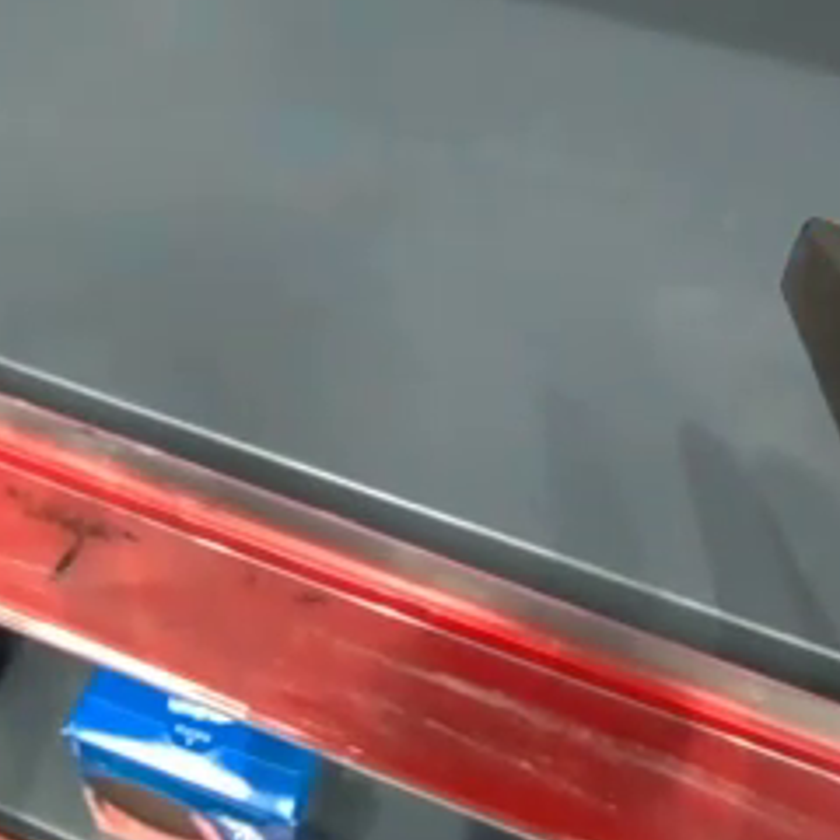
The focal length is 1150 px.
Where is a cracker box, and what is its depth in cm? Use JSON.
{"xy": [197, 782], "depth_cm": 43.0}
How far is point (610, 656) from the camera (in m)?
0.157
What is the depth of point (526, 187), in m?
0.209
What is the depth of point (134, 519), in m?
0.173
